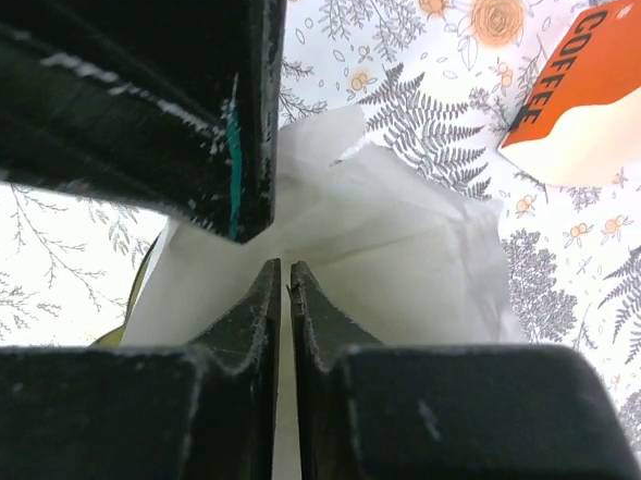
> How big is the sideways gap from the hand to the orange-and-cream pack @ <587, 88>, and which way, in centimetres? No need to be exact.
20 right
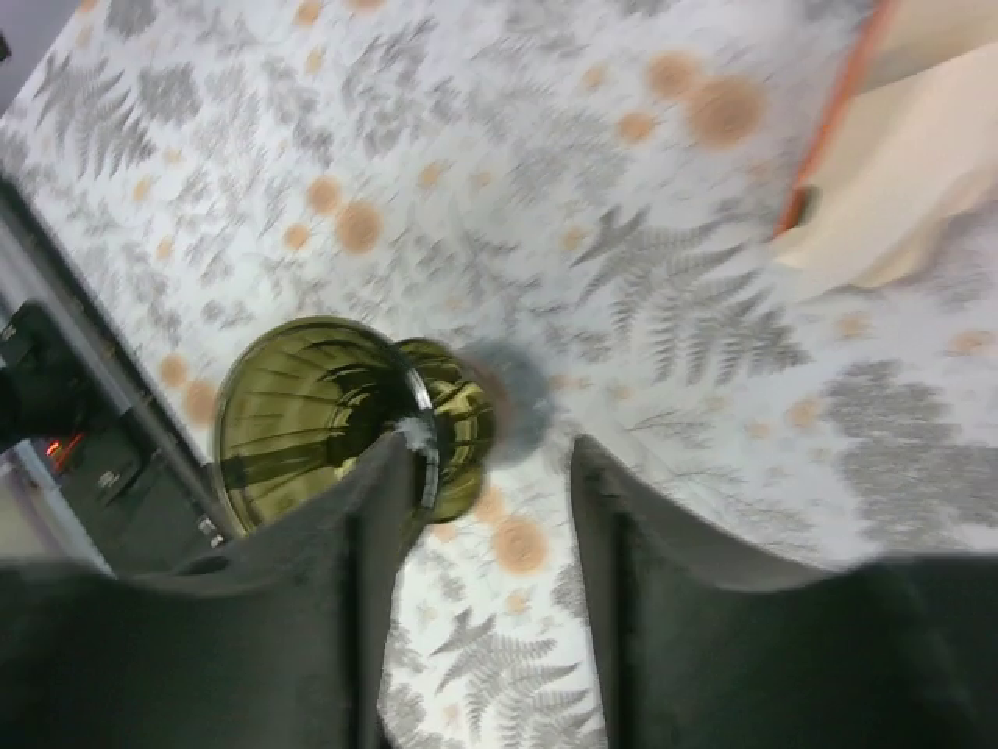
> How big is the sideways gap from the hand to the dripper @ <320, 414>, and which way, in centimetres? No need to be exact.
8 left
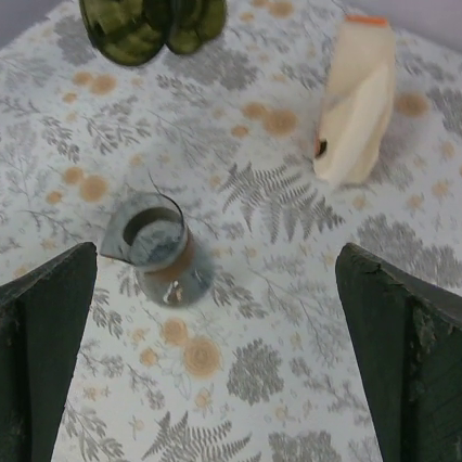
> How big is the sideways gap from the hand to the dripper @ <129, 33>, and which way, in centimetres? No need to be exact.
7 left
